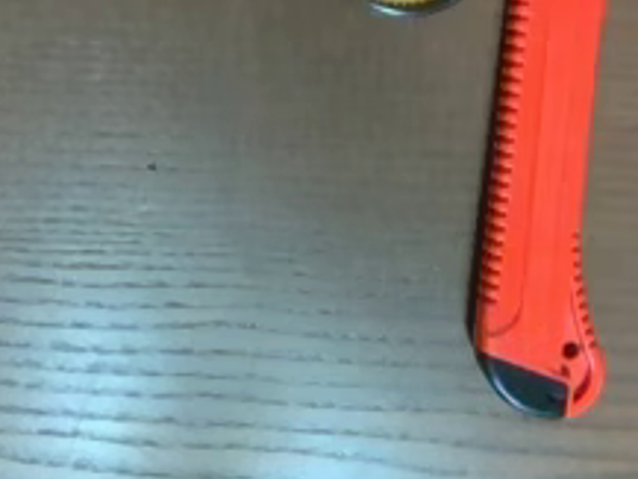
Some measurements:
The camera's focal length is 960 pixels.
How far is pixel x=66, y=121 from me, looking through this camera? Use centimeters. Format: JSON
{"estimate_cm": 25.2}
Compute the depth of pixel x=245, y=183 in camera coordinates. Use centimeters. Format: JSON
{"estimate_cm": 26.3}
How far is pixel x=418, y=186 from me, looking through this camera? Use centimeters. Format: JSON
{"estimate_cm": 27.0}
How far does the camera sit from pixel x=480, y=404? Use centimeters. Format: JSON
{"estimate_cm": 29.0}
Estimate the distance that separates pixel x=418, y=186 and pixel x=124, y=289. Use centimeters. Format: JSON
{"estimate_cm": 8.7}
